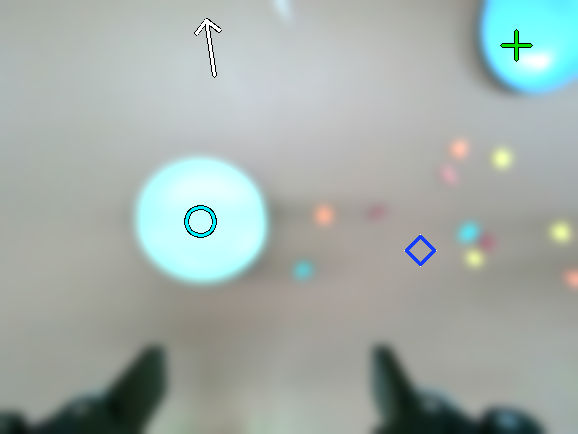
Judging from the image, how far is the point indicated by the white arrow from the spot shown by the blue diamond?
0.510 m

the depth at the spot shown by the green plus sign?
0.557 m

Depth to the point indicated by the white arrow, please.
0.508 m

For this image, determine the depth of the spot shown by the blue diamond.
0.626 m

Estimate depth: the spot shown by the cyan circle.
0.571 m

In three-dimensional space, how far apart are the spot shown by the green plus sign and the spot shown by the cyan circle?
0.582 m

